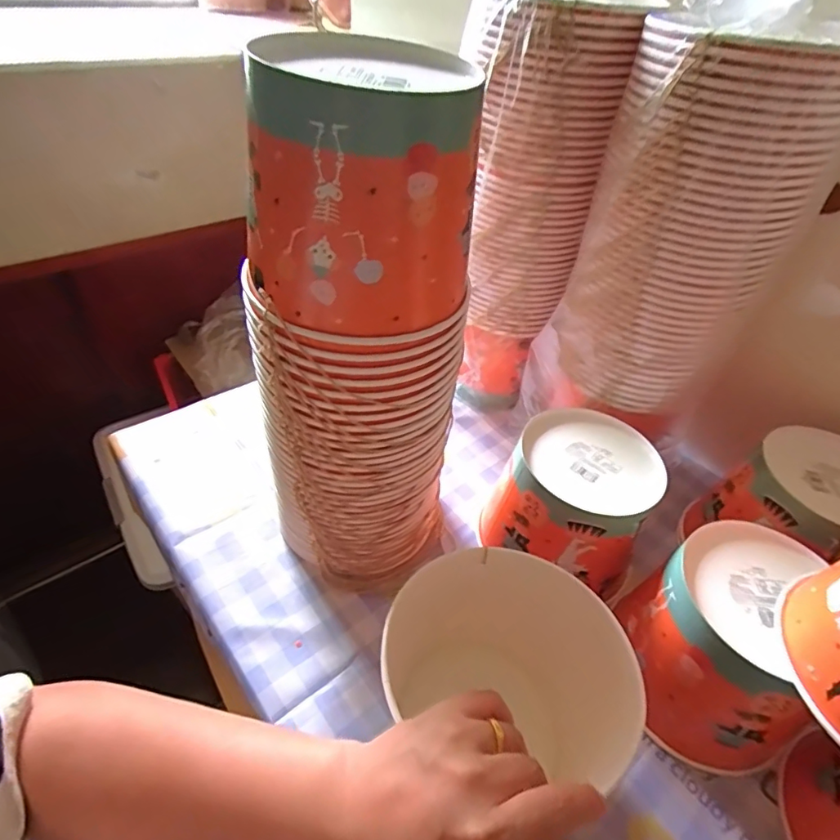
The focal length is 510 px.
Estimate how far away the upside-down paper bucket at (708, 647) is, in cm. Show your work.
Edge pixels: (719, 521), (721, 775)
Real size ≈ 20.6 cm
Size in pixels = √((721 − 719)² + (775 − 521)²) = 254 px
Depth = focal length × real size ÷ size in pixels = 510 × 20.6 ÷ 254 = 41.4 cm
